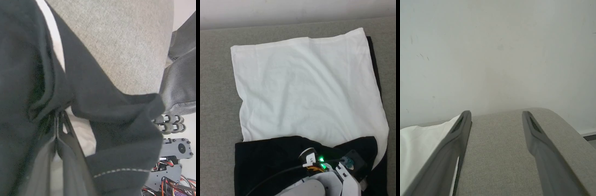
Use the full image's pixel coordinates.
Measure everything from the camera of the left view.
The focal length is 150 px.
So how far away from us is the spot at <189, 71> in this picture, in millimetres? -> 562mm
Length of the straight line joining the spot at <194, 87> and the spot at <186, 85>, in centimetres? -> 2.6cm
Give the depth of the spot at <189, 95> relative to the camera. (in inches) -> 23.1in
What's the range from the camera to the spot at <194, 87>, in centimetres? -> 56.2cm
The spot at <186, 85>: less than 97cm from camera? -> yes
